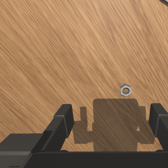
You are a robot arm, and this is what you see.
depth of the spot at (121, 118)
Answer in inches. 5.9
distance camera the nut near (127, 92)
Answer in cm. 13.3
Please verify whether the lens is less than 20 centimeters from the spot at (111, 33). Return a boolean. True
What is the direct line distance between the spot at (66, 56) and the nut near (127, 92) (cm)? 8.3
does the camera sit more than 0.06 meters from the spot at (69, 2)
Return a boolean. True
